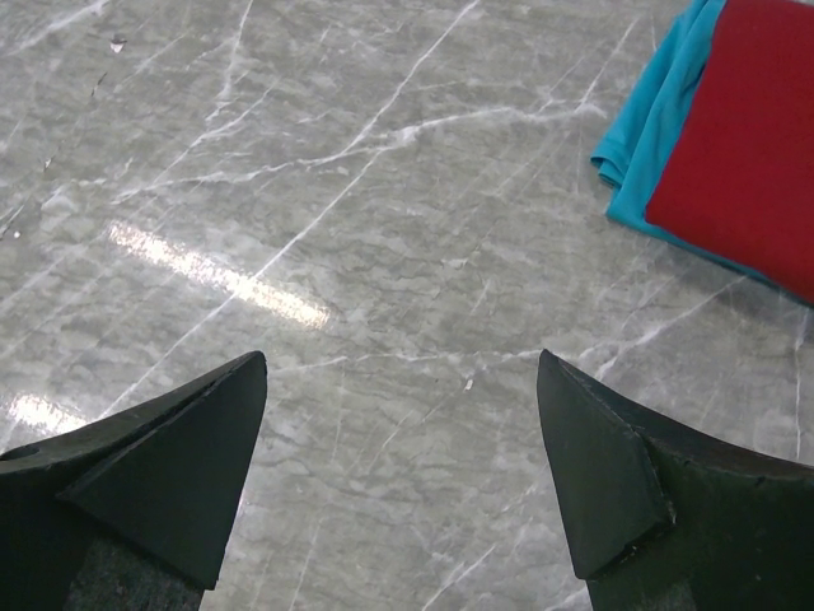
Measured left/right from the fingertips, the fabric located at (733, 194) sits one hundred ninety-one millimetres right.
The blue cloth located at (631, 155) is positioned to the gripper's right.
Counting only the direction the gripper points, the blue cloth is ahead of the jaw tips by two hundred twenty-three millimetres.
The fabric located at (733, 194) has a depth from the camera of two hundred ninety-three millimetres.
